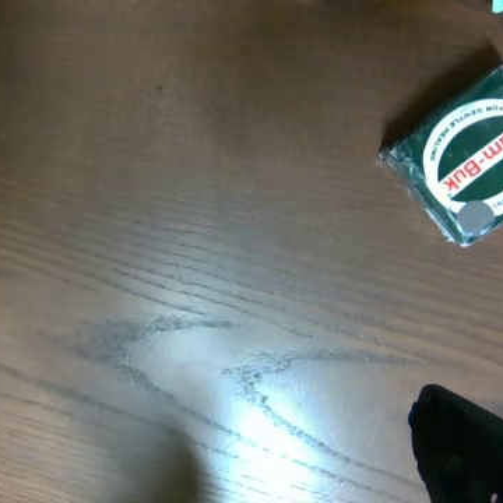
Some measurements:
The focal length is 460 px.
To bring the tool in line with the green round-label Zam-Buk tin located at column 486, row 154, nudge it right.
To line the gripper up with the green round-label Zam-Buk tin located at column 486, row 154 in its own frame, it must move 20 millimeters up.
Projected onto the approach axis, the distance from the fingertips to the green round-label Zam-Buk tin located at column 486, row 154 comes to 143 millimeters.
